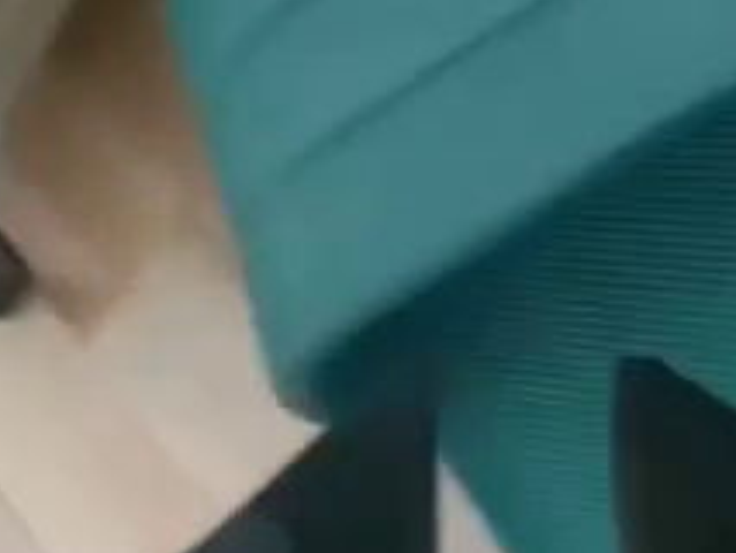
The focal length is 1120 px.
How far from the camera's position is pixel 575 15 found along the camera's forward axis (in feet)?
0.402

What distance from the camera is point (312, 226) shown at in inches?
5.80

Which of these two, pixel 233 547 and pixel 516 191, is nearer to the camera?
pixel 233 547

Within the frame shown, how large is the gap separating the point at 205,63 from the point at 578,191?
70mm

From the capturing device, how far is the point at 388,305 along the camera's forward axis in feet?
0.461

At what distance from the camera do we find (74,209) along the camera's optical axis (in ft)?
0.852

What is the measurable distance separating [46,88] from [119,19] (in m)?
0.026

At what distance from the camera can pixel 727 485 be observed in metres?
0.077

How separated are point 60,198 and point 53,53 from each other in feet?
0.111

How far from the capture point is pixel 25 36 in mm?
208

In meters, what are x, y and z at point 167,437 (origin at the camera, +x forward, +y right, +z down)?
(0.247, -0.043, 0.034)

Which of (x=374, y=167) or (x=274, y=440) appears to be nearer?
(x=374, y=167)

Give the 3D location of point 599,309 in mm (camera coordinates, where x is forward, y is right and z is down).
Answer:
(139, 29, 4)

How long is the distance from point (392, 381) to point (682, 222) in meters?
0.047

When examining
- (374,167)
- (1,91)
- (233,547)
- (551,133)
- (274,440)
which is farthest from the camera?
(274,440)

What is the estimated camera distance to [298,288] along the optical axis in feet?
0.483

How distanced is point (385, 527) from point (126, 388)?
0.189 metres

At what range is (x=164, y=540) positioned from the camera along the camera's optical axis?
0.248m

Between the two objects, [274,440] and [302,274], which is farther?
[274,440]

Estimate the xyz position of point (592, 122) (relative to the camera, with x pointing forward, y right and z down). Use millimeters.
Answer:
(120, 24, -17)

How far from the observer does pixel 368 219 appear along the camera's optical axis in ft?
0.466

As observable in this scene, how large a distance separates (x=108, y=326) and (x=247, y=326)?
0.038 m

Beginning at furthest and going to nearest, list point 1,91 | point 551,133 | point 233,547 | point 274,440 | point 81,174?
1. point 81,174
2. point 274,440
3. point 1,91
4. point 551,133
5. point 233,547
